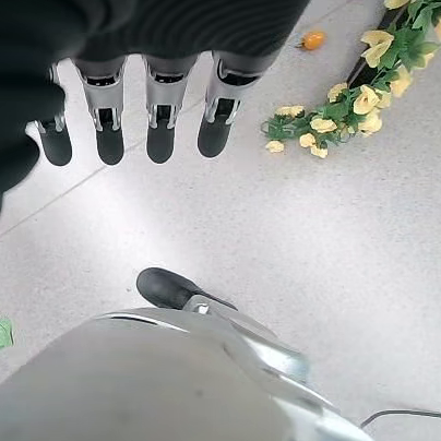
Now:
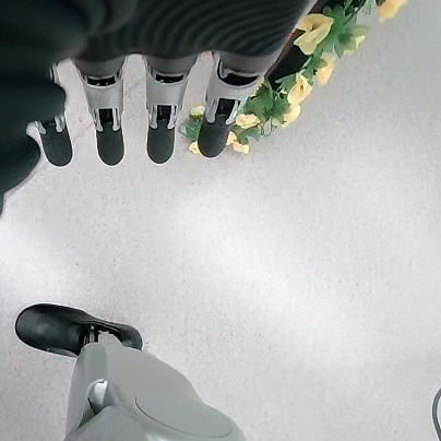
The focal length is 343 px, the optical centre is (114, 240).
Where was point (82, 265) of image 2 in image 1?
[145, 235]
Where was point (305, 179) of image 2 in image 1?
[391, 193]
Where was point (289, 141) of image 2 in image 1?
[383, 151]
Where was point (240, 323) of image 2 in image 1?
[278, 317]
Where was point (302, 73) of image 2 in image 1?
[371, 84]
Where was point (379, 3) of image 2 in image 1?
[434, 25]
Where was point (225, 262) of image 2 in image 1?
[277, 258]
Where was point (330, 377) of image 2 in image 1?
[363, 394]
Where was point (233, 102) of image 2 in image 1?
on the gripper
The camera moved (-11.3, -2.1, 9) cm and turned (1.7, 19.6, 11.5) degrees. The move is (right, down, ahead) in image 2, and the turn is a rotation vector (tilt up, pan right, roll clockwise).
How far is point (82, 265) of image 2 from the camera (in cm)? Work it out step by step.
In image 1: (145, 235)
Lens distortion: small
Without the rotation = (145, 235) rotated by (-1.7, -19.6, -11.5) degrees = (26, 251)
Shift in x = 26 - 82 = -56 px
Pixels from centre = 26 - 114 = -88 px
Depth = (focal length · move right - pixels from centre · move ahead) / shift = (343 · (-11.3) - (-88) · 9) / (-56) = (-3875.9 - (-792)) / (-56) = -3083.9 / (-56) = 55.1 cm
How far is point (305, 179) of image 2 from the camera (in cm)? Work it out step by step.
In image 1: (391, 193)
Lens distortion: small
Without the rotation = (391, 193) rotated by (-1.7, -19.6, -11.5) degrees = (224, 176)
Shift in x = 224 - 305 = -81 px
Pixels from centre = 224 - 114 = 110 px
Depth = (focal length · move right - pixels from centre · move ahead) / shift = (343 · (-11.3) - 110 · 9) / (-81) = (-3875.9 - 990) / (-81) = -4865.9 / (-81) = 60.1 cm
